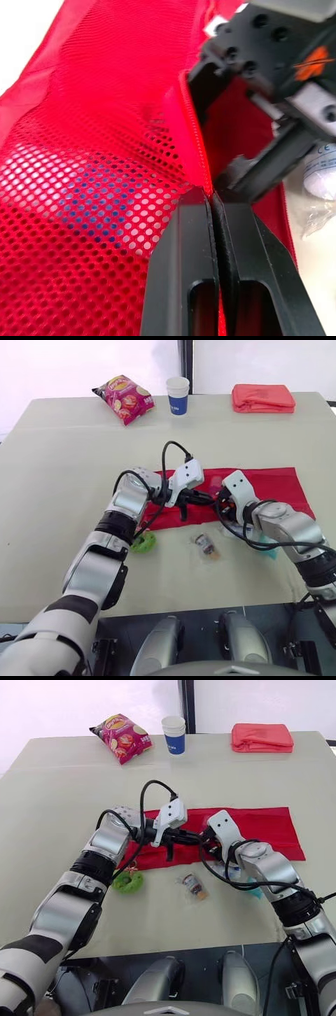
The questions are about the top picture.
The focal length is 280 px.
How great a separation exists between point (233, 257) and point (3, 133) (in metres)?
0.168

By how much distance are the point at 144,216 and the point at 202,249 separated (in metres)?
0.066

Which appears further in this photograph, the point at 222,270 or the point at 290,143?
the point at 290,143

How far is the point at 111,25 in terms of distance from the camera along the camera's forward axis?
0.763 ft

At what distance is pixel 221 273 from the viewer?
6.5 centimetres

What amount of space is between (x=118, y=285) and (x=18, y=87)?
173 mm

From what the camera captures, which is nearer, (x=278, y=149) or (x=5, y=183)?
(x=278, y=149)

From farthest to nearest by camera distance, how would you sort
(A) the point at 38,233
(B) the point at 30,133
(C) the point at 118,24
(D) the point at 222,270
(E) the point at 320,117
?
(C) the point at 118,24, (B) the point at 30,133, (A) the point at 38,233, (E) the point at 320,117, (D) the point at 222,270

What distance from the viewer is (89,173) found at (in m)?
0.143

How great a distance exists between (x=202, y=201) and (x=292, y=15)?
0.077m

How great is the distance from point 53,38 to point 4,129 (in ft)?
0.370

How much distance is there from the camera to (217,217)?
0.244ft

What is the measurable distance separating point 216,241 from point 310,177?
116mm

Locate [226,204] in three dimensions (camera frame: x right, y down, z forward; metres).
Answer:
(0.016, 0.010, 0.074)

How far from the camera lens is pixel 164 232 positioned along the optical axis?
0.238ft

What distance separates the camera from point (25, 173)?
0.150 metres

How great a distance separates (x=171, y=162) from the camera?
138 millimetres

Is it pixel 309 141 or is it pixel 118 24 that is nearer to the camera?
pixel 309 141

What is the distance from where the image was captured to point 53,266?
0.393 ft

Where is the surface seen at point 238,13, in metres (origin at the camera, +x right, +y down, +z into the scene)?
(0.030, -0.066, 0.115)

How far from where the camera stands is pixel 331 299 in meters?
0.130

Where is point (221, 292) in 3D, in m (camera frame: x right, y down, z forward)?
(0.013, 0.029, 0.064)

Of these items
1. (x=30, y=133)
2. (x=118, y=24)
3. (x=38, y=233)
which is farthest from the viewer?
(x=118, y=24)
